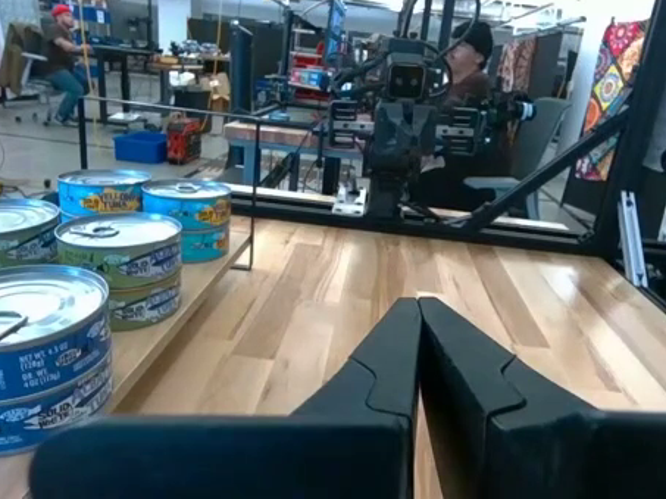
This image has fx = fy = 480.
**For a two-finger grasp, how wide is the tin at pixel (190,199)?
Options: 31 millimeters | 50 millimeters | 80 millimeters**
80 millimeters

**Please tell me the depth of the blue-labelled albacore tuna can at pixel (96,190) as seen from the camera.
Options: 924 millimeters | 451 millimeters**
451 millimeters

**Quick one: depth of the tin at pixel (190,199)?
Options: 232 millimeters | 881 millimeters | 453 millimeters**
453 millimeters

